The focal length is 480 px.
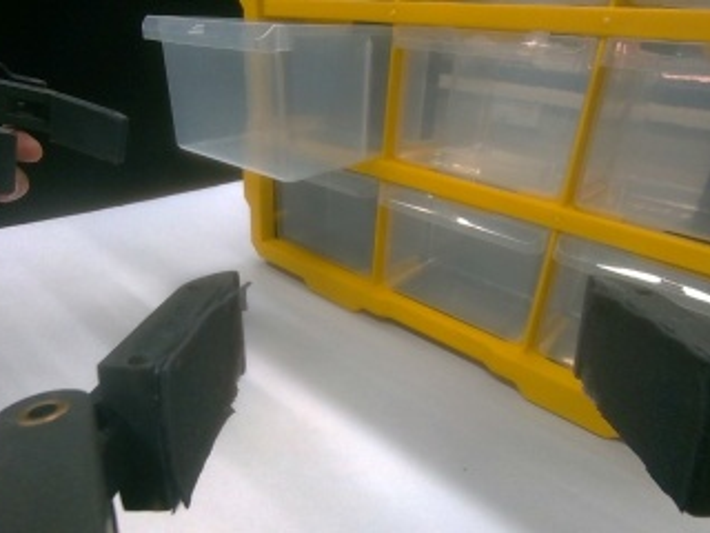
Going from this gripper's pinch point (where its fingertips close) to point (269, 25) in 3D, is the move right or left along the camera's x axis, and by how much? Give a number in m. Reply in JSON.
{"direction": "left", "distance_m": 0.051}

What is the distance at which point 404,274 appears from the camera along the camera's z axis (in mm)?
351

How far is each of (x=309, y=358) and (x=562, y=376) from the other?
157 millimetres

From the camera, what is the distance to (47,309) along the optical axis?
1.136ft

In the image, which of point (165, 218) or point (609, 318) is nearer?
point (609, 318)

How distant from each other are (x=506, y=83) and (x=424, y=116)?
5.7cm

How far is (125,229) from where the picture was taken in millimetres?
479

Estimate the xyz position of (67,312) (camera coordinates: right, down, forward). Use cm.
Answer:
(-20.4, 3.2, 34.6)

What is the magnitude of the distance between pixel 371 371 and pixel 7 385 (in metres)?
0.21

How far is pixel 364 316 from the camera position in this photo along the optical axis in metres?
0.37

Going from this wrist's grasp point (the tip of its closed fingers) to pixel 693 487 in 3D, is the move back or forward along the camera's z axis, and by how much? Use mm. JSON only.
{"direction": "back", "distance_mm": 43}

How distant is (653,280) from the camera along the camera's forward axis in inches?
9.13

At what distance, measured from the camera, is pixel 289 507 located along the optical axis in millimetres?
219

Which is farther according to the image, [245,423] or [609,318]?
[245,423]

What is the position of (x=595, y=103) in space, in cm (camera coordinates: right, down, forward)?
(11.7, -7.9, 23.0)

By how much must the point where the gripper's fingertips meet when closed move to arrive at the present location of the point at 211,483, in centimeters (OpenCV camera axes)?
(-7.9, 9.6, 11.6)

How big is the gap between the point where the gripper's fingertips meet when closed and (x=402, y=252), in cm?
23.6

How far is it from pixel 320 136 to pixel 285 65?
0.150 ft

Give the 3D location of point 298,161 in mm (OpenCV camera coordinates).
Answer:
(-31, -58, 268)

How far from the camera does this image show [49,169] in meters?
0.50

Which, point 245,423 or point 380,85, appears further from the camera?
point 380,85

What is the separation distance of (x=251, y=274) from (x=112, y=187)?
23.8 centimetres

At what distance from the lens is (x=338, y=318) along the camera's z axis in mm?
363

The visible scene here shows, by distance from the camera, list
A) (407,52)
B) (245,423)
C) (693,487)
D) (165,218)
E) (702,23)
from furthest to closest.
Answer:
(165,218) → (407,52) → (245,423) → (702,23) → (693,487)

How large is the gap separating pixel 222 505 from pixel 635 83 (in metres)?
0.27

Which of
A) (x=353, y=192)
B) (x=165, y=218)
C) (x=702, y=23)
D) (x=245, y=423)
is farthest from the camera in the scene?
(x=165, y=218)

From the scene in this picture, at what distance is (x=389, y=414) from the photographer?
277 mm
